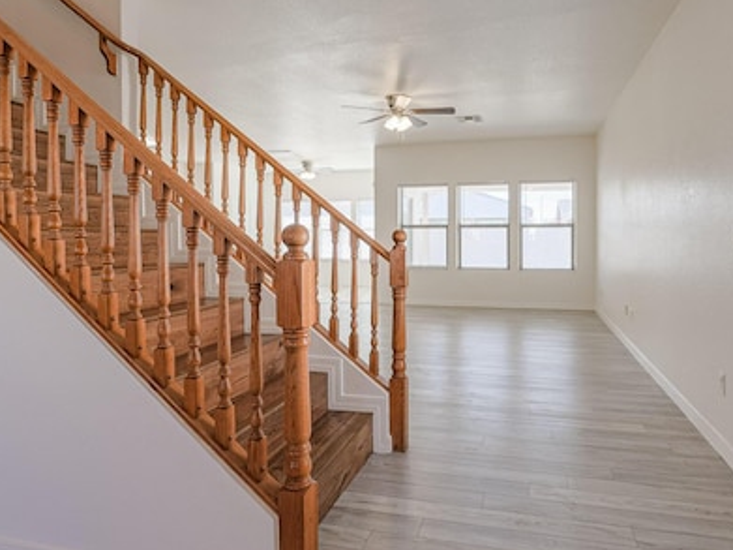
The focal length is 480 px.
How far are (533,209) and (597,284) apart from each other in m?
1.51

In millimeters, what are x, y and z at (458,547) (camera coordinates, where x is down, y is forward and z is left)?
(1023, 1885, -364)

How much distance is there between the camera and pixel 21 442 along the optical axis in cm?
189

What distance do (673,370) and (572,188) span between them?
453cm

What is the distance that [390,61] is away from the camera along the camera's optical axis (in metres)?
4.05

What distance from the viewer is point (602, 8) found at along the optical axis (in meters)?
2.95

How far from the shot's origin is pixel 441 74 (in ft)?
14.2

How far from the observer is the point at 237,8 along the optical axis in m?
3.23

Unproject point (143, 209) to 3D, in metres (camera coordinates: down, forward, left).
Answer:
(-0.46, 3.37, 1.48)

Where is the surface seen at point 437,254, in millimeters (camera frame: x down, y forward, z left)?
(-374, 7966, -1247)

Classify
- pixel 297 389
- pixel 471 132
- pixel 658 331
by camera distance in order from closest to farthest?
pixel 297 389, pixel 658 331, pixel 471 132

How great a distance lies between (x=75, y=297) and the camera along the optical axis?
70.3 inches

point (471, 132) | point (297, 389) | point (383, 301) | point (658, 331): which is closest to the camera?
point (297, 389)

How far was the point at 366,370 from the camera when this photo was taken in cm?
273

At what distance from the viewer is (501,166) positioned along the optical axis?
7355mm

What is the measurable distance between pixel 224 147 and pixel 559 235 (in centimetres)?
582

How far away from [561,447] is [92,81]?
368cm

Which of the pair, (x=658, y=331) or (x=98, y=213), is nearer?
(x=98, y=213)

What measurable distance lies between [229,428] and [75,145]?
3.64ft

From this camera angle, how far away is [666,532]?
188 cm

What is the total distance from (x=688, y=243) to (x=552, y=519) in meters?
1.89

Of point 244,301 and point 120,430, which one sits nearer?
point 120,430

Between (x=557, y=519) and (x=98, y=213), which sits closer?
(x=557, y=519)
